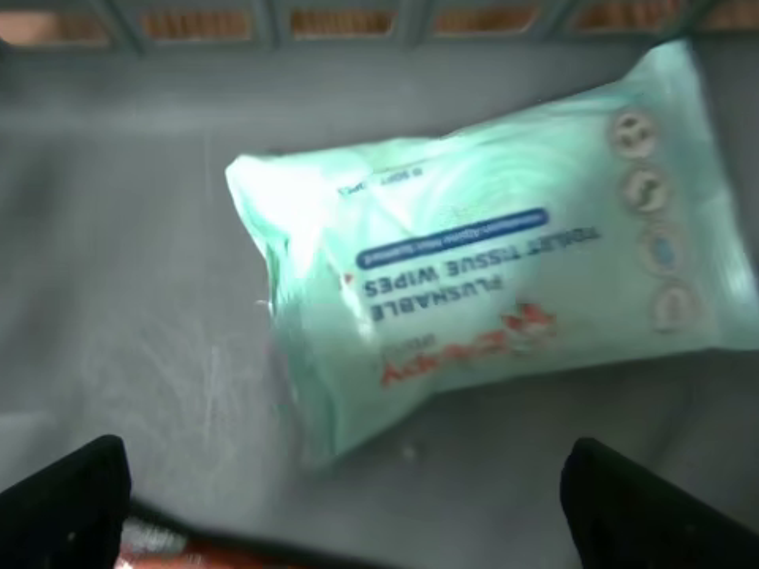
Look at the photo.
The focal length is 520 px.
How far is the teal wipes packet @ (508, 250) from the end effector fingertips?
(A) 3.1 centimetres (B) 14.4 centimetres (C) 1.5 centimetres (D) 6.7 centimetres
D
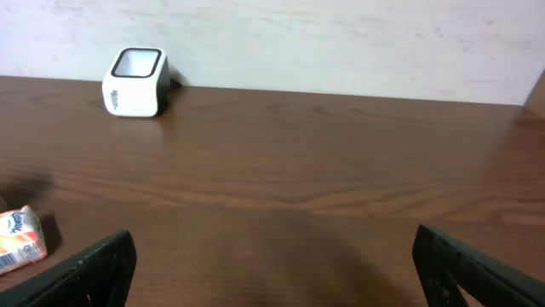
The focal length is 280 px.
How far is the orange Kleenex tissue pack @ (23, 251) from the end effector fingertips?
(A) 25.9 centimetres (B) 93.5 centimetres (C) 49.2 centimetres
A
